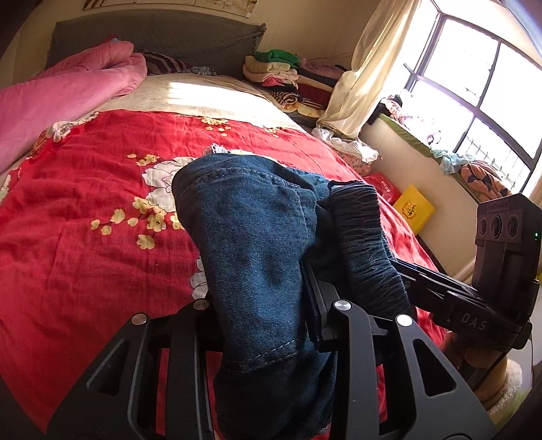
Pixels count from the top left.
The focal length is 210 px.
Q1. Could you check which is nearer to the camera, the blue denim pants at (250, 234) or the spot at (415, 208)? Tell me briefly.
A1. The blue denim pants, it seems.

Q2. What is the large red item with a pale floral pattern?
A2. It is a blanket or cover spread over the bed.

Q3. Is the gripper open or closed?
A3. Closed on the fabric

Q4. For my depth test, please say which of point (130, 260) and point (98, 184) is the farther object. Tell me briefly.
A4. Point (98, 184) is further.

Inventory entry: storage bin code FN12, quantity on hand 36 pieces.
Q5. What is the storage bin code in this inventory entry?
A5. FN12

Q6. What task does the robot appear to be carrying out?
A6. It seems to be handling a piece of dark blue clothing over a bed.

